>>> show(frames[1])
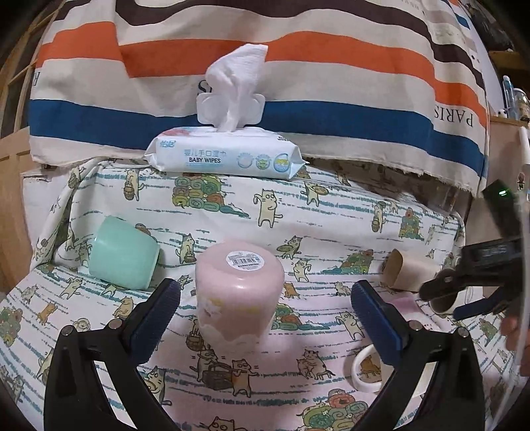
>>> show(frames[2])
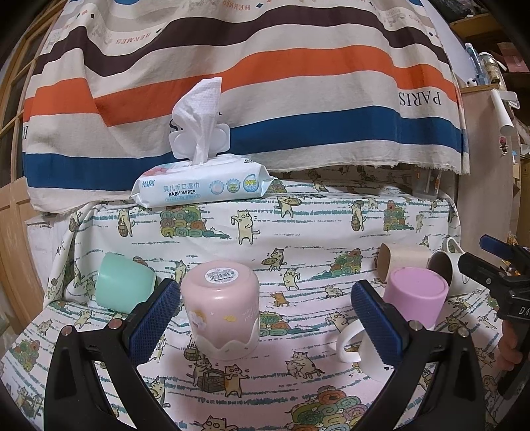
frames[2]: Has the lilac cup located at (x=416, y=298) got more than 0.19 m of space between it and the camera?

no

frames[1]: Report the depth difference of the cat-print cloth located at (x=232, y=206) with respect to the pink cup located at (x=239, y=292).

approx. 0.123 m

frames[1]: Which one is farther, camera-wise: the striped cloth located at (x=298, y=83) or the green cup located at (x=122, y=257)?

the striped cloth

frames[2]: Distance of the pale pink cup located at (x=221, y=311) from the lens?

approx. 0.170 m

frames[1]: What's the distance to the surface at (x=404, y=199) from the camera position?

approx. 0.394 m

